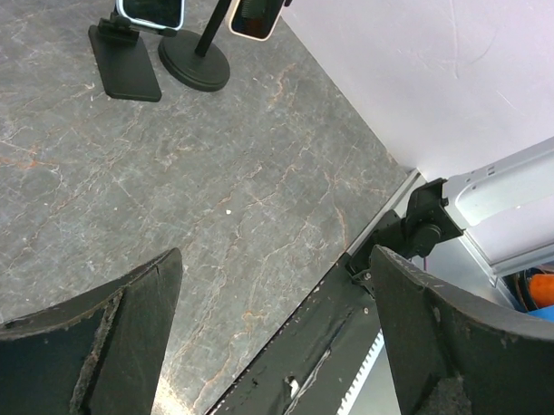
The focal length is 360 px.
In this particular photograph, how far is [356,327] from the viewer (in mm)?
485

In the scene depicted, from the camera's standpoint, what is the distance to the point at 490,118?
0.689m

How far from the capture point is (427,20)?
67.6 cm

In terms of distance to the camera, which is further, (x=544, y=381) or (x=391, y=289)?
(x=391, y=289)

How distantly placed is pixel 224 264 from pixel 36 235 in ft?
0.621

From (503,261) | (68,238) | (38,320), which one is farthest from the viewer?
(503,261)

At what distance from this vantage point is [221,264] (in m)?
0.418

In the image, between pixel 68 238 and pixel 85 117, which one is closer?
pixel 68 238

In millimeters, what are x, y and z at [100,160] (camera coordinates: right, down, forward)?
(-195, -51, 391)

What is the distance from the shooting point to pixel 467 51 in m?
0.662

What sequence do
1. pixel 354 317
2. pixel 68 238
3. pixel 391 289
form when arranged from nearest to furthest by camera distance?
pixel 391 289 < pixel 68 238 < pixel 354 317

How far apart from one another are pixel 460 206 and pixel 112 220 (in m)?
0.424

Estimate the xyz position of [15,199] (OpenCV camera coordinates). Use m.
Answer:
(-0.241, -0.007, 0.327)

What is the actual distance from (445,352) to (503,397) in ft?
0.062

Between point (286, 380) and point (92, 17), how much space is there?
1.731ft

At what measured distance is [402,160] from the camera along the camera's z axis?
2.693ft

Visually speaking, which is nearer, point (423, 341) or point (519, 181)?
point (423, 341)

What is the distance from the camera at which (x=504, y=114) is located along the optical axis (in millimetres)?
673

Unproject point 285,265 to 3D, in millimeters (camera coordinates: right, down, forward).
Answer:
(11, 77, 470)

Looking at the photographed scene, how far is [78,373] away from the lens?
73 mm

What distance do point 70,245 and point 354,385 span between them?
36.4 cm

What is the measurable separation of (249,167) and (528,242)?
0.638m

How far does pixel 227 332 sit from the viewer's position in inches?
15.04
